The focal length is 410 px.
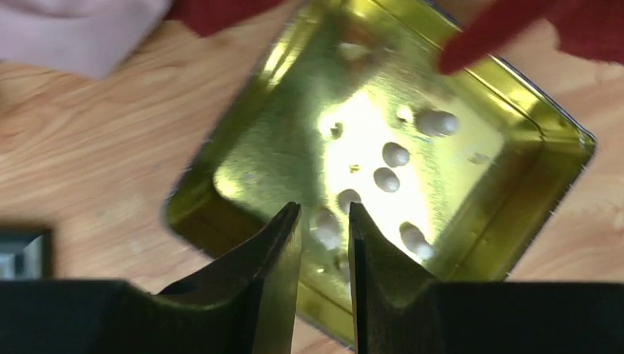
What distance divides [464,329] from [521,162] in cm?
25.9

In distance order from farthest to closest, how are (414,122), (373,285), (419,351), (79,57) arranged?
(414,122) → (79,57) → (373,285) → (419,351)

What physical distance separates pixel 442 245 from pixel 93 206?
22.1 cm

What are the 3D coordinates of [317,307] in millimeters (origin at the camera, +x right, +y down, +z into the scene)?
(4, 81, 258)

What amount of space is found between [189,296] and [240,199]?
192mm

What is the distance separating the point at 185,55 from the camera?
251 millimetres

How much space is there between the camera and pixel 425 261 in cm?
26.3

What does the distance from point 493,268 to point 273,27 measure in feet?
0.64

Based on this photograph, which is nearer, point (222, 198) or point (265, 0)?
point (265, 0)

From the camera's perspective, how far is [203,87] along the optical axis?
25.3 centimetres

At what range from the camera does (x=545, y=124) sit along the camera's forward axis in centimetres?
23.7

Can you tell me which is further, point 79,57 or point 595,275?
point 595,275

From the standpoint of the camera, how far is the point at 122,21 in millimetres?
218

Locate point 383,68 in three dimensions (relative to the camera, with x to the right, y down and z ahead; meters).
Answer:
(0.045, -0.068, 0.249)

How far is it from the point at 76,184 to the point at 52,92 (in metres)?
0.06

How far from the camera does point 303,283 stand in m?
0.27

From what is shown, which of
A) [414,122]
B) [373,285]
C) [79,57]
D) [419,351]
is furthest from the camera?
[414,122]

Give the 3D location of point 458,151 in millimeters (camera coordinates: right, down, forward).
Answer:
(94, -16, 256)

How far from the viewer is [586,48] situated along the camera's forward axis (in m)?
0.14

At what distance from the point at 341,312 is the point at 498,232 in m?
0.11

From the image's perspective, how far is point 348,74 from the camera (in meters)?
0.25

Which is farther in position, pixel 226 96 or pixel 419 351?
pixel 226 96

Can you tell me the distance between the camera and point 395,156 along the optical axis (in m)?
0.26
